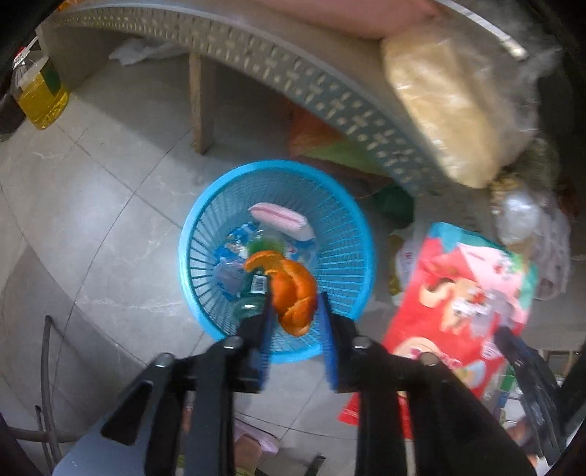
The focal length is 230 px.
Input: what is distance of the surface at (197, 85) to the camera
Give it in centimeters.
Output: Estimated at 24.9 cm.
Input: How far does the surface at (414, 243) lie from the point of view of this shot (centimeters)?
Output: Its depth is about 46.5 cm.
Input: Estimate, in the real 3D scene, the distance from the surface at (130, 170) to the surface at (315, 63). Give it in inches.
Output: Close to 18.7 in.
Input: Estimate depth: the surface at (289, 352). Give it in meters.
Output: 0.272 m, roughly.
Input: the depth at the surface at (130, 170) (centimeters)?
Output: Close to 40.2 cm.
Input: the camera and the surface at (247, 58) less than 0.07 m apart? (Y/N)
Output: N
